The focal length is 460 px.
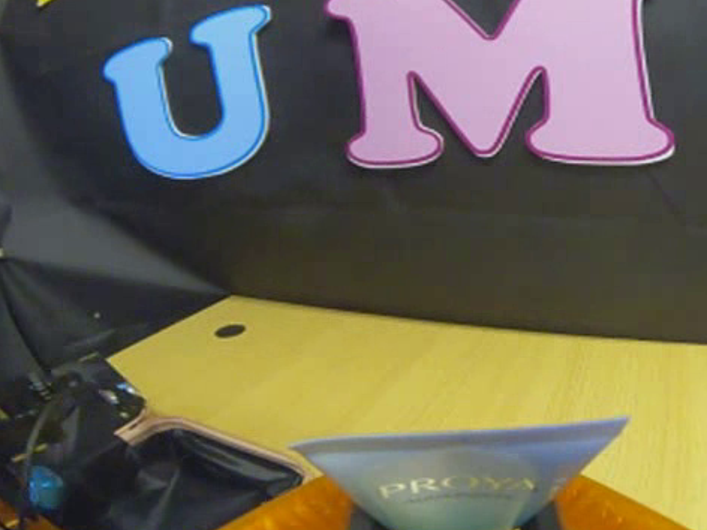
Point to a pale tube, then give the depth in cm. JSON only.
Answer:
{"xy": [459, 479], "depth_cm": 9.0}

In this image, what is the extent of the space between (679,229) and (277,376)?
57.5 cm

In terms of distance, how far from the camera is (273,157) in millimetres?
627

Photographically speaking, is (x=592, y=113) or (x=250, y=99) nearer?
(x=592, y=113)

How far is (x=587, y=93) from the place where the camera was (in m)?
0.40

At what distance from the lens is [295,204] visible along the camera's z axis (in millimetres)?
653

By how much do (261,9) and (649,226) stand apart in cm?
60.1

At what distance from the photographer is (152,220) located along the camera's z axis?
2.640 ft

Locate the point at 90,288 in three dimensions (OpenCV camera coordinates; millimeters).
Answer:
(-499, 31, 725)

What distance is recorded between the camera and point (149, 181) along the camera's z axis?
0.75m

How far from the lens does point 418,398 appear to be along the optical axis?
0.53 m

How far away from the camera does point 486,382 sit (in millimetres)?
527

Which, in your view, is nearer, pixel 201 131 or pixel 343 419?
pixel 343 419

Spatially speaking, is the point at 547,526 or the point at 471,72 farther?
the point at 471,72

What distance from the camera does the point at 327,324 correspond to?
750 mm

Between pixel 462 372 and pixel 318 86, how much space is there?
0.46 metres

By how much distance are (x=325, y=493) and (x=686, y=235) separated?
514 millimetres

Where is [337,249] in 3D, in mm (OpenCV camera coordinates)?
(-24, -26, 667)
